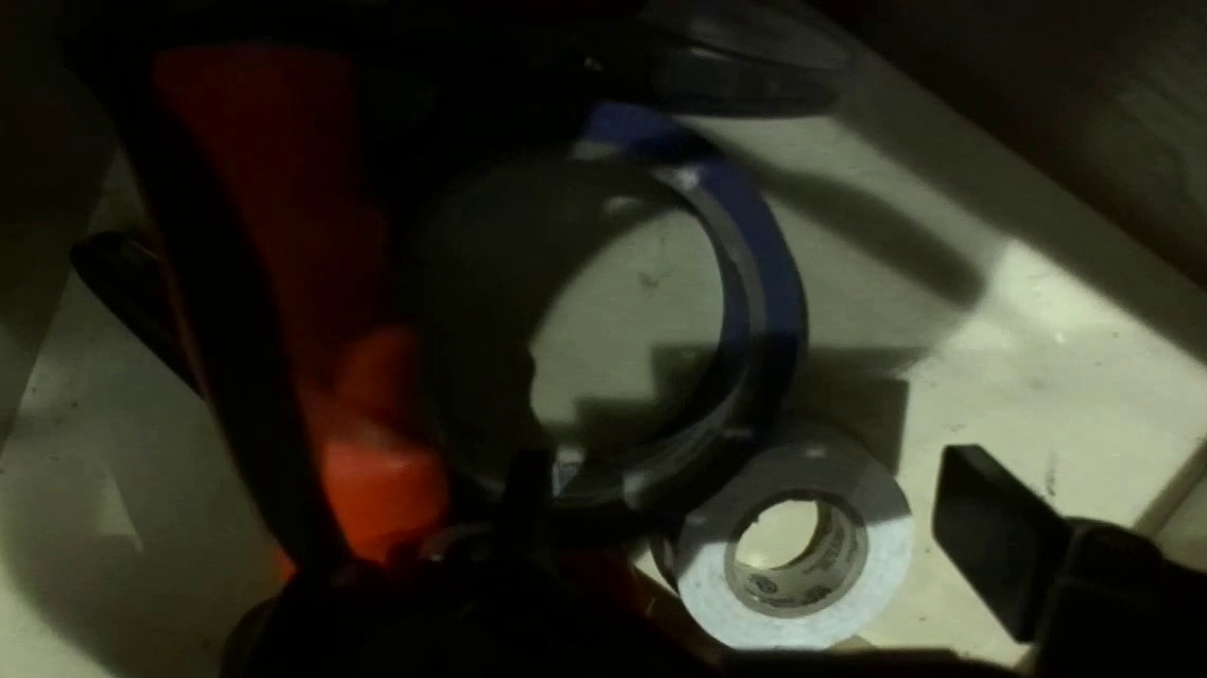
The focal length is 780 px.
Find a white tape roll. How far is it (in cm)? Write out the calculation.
Location: (798, 606)
Endpoints: (710, 634), (883, 467)
Size in pixels = √((883 - 710)² + (634 - 467)²) = 240 px
True size ≈ 5.8 cm
Distance from the camera = focal length · true size / size in pixels = 780 · 5.8 / 240 = 18.9 cm
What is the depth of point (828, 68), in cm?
16.6
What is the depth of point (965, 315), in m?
0.191
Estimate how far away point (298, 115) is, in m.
0.113
